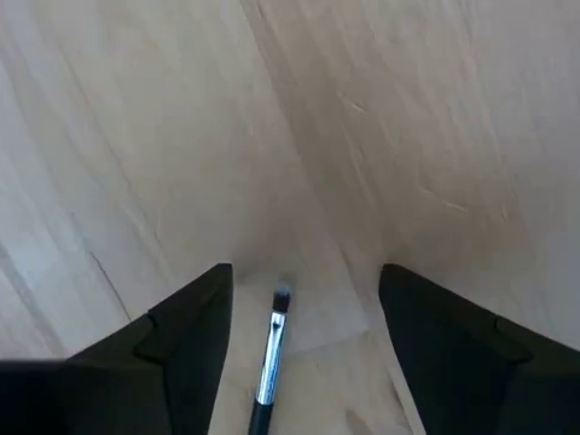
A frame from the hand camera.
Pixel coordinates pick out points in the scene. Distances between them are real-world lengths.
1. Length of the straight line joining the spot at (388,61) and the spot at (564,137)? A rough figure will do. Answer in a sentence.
That's roughly 42 mm.
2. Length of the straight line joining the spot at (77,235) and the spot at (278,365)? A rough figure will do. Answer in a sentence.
That's roughly 64 mm.
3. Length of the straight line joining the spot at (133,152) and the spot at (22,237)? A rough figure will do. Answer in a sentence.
That's roughly 41 mm.
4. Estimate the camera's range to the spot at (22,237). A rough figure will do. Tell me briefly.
Close to 102 mm.
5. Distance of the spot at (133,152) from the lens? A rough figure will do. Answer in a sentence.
The depth is 93 mm.
